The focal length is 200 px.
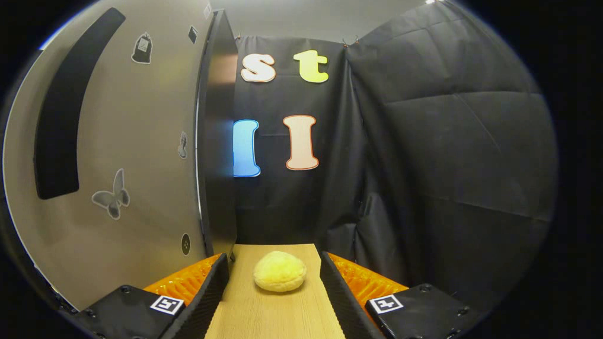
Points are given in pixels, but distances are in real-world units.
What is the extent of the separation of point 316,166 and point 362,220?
1.222 feet

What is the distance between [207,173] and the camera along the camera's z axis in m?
0.335

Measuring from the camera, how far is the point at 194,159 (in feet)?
0.984

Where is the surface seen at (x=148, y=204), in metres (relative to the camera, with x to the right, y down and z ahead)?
(-0.171, 0.044, 0.160)

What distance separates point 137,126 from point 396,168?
0.763 meters

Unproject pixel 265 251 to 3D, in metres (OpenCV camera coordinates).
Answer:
(-0.138, 0.378, 0.692)

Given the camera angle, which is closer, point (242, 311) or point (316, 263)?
point (242, 311)

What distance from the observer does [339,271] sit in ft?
0.354

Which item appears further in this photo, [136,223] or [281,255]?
[281,255]

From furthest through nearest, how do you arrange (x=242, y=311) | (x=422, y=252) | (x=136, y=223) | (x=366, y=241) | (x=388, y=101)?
(x=366, y=241) > (x=388, y=101) > (x=422, y=252) > (x=242, y=311) > (x=136, y=223)

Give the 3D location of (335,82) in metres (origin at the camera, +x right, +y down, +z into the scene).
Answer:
(0.200, -0.530, 0.920)

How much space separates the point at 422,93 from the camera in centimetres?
50.2

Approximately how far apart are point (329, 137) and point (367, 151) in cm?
20.1

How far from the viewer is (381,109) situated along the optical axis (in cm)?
71.2

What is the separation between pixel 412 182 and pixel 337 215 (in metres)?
0.426

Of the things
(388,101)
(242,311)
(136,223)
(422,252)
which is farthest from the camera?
(388,101)

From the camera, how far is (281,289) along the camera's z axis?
16.70 inches

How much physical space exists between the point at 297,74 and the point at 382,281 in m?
1.020

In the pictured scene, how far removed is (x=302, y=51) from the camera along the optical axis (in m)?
0.896

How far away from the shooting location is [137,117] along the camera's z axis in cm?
13.7

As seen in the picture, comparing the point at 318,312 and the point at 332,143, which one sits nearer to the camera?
the point at 318,312

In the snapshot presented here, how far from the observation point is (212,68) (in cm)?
31.1

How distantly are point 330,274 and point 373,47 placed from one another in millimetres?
1014
